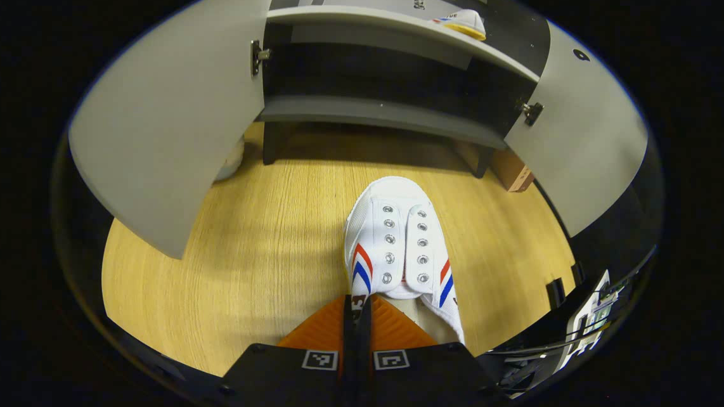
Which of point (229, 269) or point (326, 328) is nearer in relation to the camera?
point (326, 328)

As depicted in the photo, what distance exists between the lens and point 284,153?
1.227ft

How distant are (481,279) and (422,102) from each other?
381mm

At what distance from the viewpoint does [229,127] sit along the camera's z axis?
0.162 metres

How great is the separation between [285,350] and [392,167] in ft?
1.255

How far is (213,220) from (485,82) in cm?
66.0

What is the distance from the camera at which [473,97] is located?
0.394m

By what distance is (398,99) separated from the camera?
12.89 inches

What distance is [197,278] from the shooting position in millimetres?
195

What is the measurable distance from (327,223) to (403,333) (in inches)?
8.92

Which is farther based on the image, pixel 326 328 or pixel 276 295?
pixel 276 295

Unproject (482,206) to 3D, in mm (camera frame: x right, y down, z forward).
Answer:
(255, 8, 374)

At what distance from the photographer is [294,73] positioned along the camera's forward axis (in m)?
0.343

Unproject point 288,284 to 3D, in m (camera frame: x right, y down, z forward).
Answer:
(-0.093, 0.117, 0.226)

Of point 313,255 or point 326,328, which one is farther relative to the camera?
point 313,255

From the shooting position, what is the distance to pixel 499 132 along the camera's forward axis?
13.45 inches

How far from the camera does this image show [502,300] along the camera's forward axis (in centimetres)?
24.3
